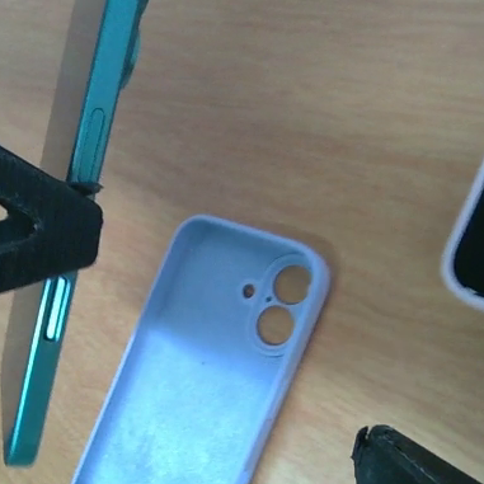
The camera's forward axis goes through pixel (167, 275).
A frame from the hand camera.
What are the components, in centimeters, of the vector that starts at the fingertips and ends at the teal phone? Use camera axes x forward, y right, z up.
(1.7, -1.5, 8.6)
